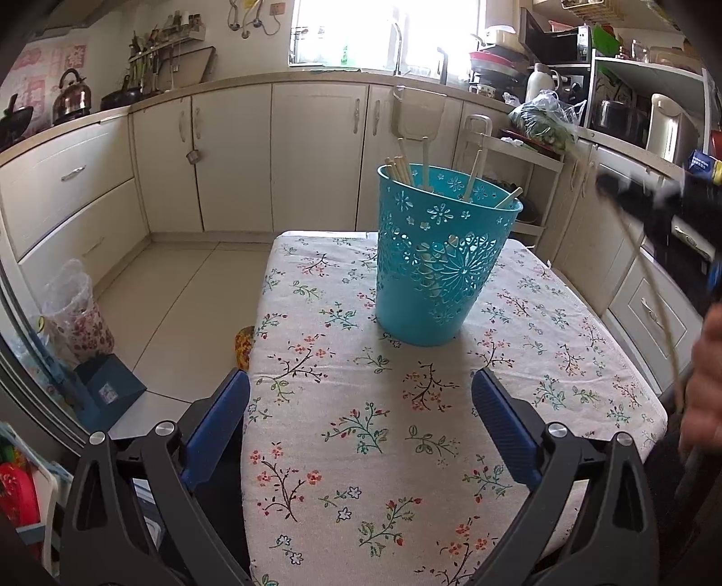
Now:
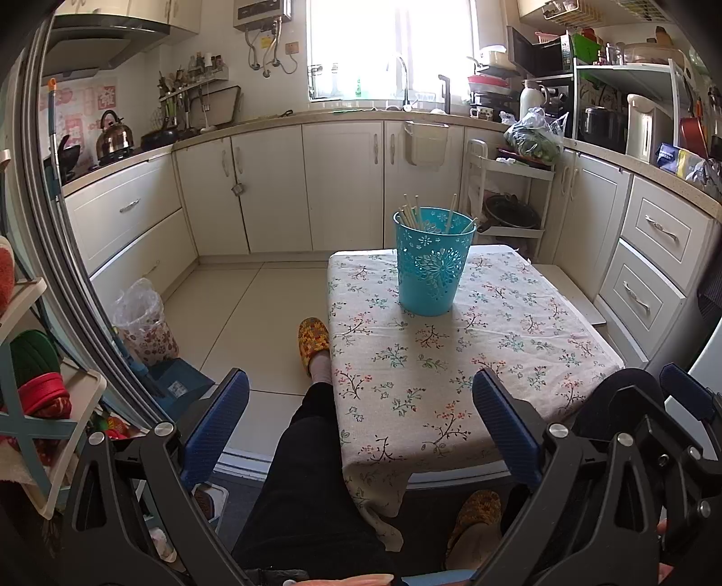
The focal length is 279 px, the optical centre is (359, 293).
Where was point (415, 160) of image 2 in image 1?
[402, 131]
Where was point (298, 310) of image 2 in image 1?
[248, 302]
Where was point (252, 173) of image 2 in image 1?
[211, 138]
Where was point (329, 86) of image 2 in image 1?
[312, 53]
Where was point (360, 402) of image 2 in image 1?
[298, 527]
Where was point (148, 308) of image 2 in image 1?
[75, 295]
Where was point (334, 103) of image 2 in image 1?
[315, 68]
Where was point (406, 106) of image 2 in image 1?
[397, 76]
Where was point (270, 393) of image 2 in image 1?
hidden
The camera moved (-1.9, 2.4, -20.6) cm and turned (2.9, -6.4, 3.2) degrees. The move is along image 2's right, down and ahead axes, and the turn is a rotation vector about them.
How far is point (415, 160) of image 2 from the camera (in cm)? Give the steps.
Same point in image 1: (402, 131)
Lens distortion: too large to triangulate
Depth: about 106.5 cm
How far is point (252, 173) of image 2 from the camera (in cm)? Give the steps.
Same point in image 1: (211, 138)
Lens distortion: too large to triangulate
Depth: about 121.4 cm
